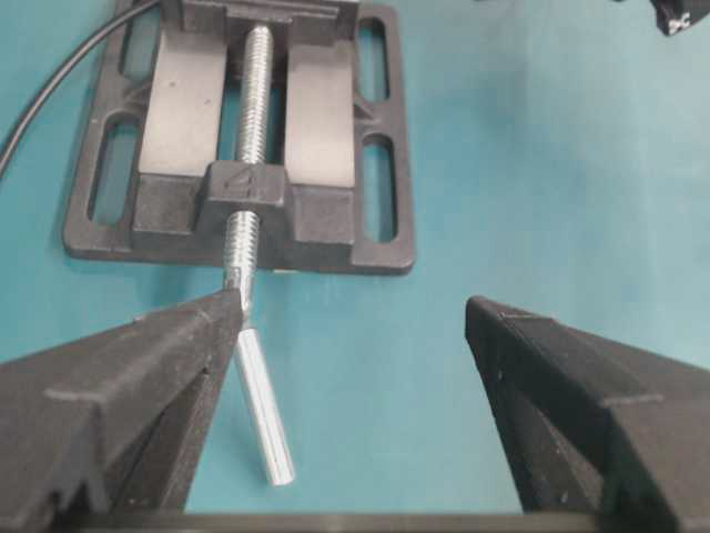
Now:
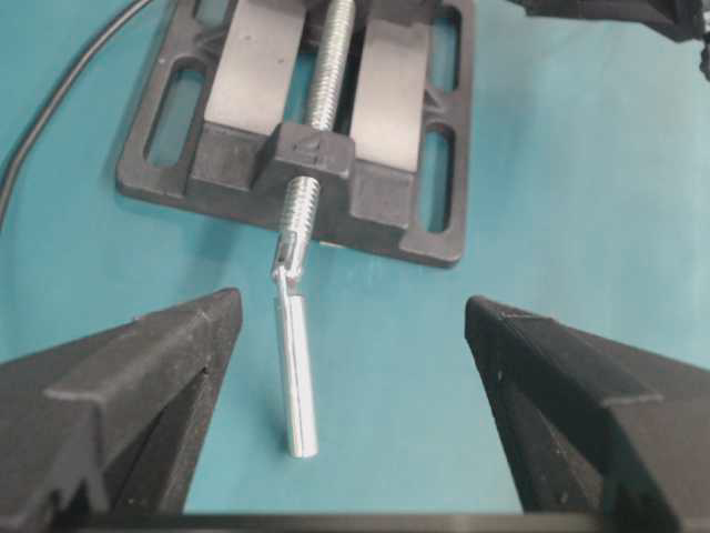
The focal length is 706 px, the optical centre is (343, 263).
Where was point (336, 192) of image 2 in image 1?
[275, 221]
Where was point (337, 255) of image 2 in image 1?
[293, 280]
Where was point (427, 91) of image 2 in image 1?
[358, 106]
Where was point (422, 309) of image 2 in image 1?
[382, 319]
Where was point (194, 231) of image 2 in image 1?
[146, 280]
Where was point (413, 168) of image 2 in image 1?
[351, 183]
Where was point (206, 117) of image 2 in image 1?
[141, 168]
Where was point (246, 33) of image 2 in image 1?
[171, 81]
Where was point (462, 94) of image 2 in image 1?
[394, 102]
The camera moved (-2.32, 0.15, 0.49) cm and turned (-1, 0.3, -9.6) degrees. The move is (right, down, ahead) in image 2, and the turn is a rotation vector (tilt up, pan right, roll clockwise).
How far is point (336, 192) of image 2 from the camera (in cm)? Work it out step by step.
Match in image 1: (275, 221)
Lens distortion: small
With the camera's turn undone = (275, 221) rotated by (1, -0.3, 9.6) degrees = (280, 198)
Disparity in x = 280 - 336 = -56 px
Pixels from centre = 280 - 343 = -63 px
Depth = (focal length * move right - pixels from centre * move ahead) / disparity = (706 * (-2.32) - (-63) * 0.49) / (-56) = (-1637.92 - (-30.87)) / (-56) = -1607.05 / (-56) = 28.7 cm
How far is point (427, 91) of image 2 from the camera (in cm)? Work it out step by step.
Match in image 1: (358, 106)
Lens distortion: small
With the camera's turn undone = (358, 106) rotated by (1, -0.3, 9.6) degrees = (381, 98)
Disparity in x = 381 - 427 = -46 px
Pixels from centre = 381 - 343 = 38 px
Depth = (focal length * move right - pixels from centre * move ahead) / disparity = (706 * (-2.32) - 38 * 0.49) / (-46) = (-1637.92 - 18.62) / (-46) = -1656.54 / (-46) = 36.0 cm
